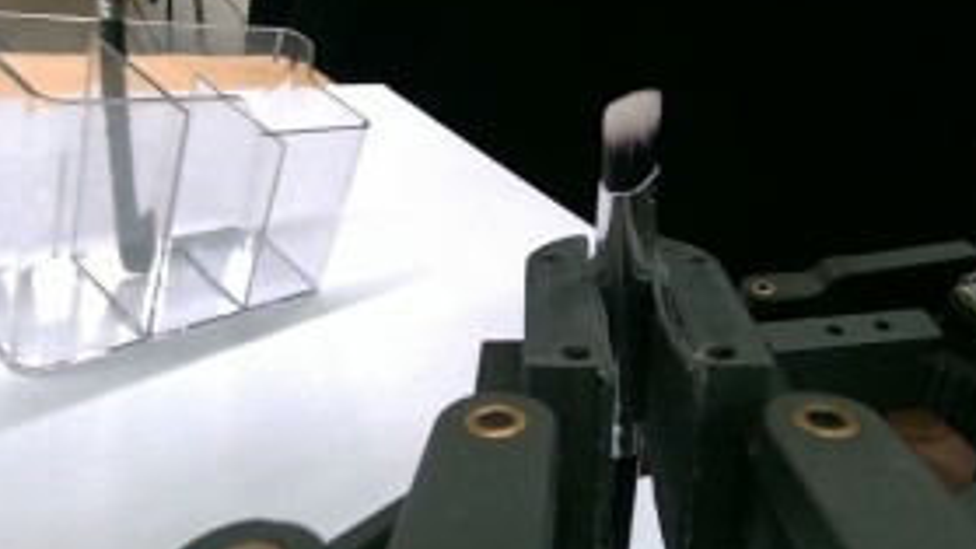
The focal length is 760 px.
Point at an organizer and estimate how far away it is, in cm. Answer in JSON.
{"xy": [148, 166], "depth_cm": 23.7}
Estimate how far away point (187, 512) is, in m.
0.228
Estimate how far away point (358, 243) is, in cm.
39.5
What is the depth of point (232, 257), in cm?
29.0
